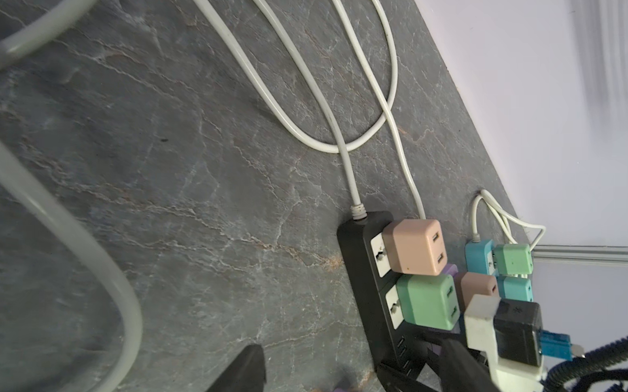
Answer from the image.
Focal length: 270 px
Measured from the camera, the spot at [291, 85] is 9.2 in away.
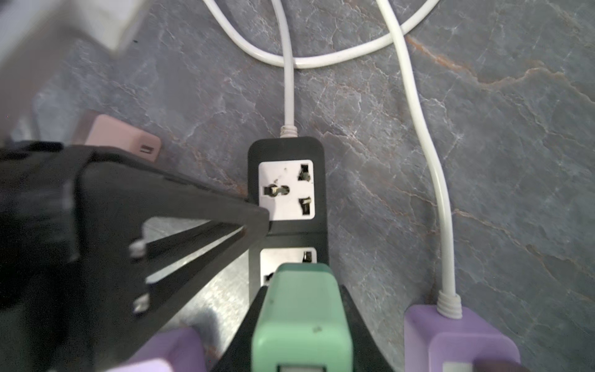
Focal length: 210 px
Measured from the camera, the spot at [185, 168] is 6.6 in away.
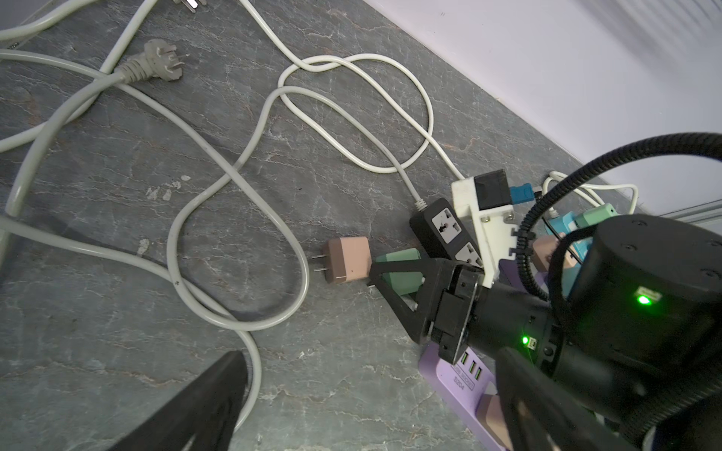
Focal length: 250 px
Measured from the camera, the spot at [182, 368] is 7.9 in away.
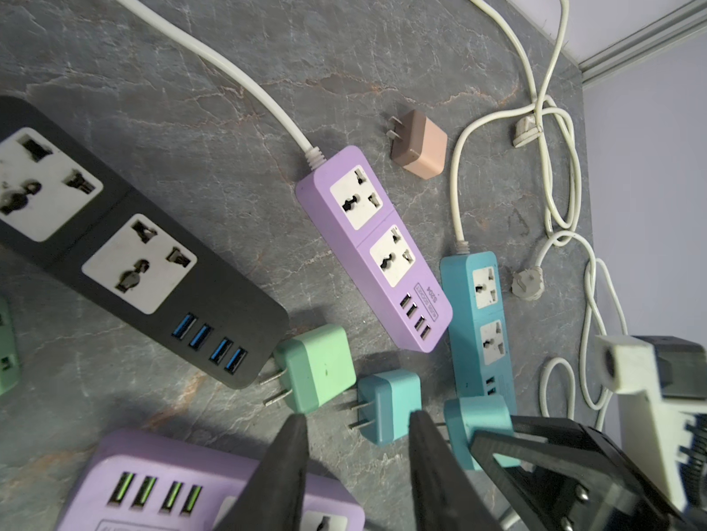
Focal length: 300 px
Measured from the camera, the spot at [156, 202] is 6.8 in away.
